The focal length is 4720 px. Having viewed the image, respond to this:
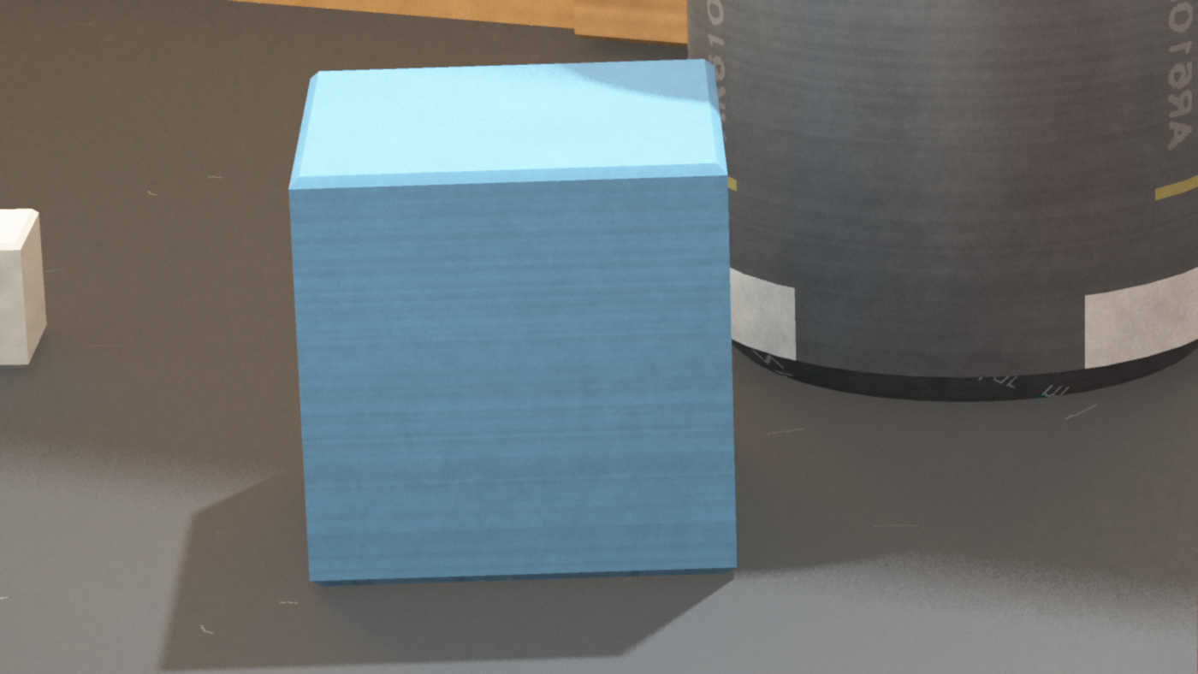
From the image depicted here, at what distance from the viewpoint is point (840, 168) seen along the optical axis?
0.716 metres

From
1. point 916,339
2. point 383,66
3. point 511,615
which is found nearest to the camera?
point 511,615

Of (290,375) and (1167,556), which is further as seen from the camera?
(290,375)

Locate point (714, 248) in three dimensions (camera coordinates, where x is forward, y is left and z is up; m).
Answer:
(0.644, -0.016, 0.012)

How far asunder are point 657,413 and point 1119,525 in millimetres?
72

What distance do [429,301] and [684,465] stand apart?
0.139 ft

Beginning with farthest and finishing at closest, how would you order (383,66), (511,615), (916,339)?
(383,66) → (916,339) → (511,615)

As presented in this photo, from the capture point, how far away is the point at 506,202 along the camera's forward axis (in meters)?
0.642

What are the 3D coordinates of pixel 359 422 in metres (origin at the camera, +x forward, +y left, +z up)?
(0.651, 0.033, -0.012)

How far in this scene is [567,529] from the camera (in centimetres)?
65.6

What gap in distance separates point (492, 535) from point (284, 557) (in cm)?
3.4

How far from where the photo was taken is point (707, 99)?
67.4 centimetres

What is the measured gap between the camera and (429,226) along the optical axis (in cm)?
64.3

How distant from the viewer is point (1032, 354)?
0.720 m

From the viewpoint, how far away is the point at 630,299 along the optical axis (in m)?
0.646

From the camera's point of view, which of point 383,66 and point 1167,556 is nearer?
point 1167,556

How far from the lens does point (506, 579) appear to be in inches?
25.98

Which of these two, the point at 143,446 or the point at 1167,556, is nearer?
the point at 1167,556

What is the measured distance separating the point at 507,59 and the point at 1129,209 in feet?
0.803

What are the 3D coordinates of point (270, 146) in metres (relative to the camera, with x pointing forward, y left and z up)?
(0.883, 0.061, 0.036)

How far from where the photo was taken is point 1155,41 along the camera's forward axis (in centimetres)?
71.3

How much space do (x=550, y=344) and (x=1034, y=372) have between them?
4.06 inches

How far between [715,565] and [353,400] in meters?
0.056
